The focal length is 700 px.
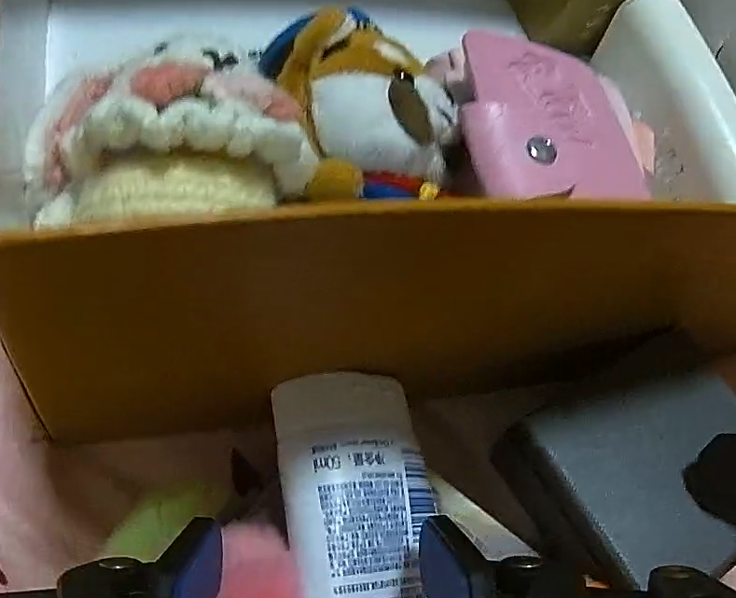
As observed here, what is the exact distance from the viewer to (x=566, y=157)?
204mm

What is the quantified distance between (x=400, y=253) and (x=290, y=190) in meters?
0.053

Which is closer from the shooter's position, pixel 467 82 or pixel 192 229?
pixel 192 229

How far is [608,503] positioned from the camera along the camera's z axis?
16.9 centimetres

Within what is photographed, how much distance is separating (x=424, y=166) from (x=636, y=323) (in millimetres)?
79

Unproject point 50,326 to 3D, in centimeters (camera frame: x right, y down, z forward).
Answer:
(-5.8, 0.4, 12.0)

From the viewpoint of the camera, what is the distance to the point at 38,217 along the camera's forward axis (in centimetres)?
16.3

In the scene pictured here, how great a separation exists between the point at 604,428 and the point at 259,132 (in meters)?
0.117

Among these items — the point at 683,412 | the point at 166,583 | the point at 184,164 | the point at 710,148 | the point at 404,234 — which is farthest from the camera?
the point at 710,148

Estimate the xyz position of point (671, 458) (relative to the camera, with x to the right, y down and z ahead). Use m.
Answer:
(0.085, 0.043, 0.179)

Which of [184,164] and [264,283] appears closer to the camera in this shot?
[264,283]

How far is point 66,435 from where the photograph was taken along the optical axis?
0.168 meters

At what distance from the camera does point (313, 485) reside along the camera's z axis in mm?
156

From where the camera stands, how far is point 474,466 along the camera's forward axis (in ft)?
0.668

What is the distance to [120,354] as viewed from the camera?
0.450ft

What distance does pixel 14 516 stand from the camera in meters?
0.155

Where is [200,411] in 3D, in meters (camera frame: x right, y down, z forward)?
(-0.044, 0.029, 0.176)

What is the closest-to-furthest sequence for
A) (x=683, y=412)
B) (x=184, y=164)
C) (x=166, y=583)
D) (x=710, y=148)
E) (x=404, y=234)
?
(x=166, y=583) < (x=404, y=234) < (x=184, y=164) < (x=683, y=412) < (x=710, y=148)

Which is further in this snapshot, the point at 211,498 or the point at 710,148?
the point at 710,148

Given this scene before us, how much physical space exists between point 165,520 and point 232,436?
0.121ft

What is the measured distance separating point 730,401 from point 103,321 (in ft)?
0.580

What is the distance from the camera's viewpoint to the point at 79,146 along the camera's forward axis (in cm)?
15.8
